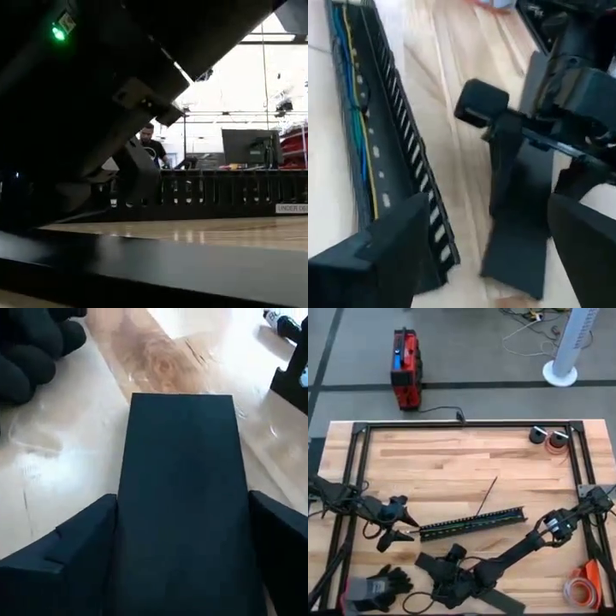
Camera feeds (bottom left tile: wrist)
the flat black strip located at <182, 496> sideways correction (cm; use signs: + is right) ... -0.4
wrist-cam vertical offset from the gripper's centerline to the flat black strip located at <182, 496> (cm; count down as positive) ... -0.8
